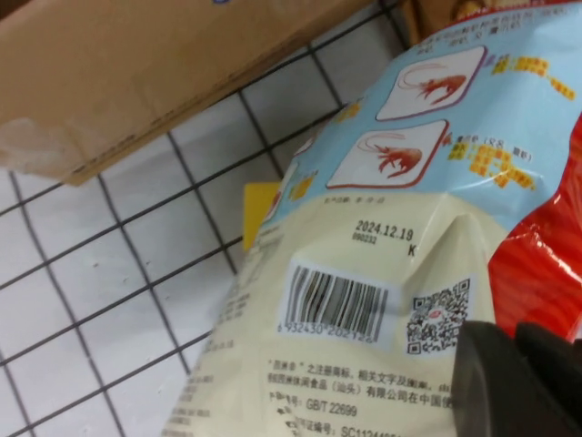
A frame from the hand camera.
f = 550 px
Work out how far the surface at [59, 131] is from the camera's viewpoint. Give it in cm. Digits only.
25.5

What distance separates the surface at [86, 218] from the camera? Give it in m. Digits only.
0.332

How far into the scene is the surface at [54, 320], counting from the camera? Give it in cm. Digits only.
32.5

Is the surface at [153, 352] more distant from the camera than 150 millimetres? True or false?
true

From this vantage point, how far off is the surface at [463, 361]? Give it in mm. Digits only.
108

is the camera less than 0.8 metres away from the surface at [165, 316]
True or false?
true

